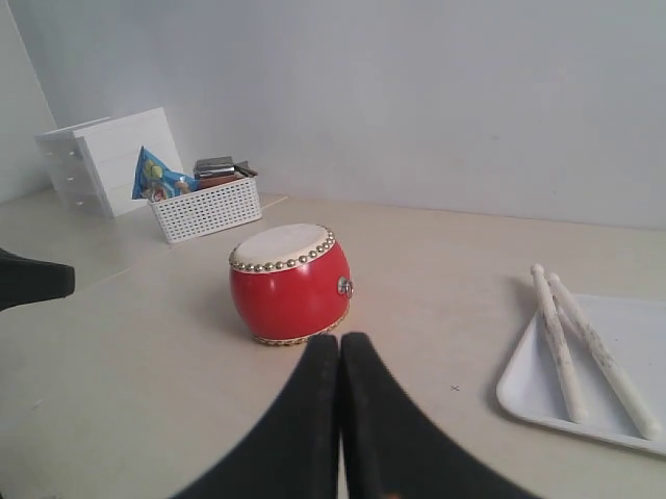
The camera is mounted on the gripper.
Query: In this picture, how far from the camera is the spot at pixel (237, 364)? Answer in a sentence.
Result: The spot at pixel (237, 364) sits about 56.8 cm away.
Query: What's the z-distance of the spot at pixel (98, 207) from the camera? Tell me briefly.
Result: 146.3 cm from the camera.
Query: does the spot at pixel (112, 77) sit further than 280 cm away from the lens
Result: no
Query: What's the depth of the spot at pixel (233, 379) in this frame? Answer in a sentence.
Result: Its depth is about 54.2 cm.
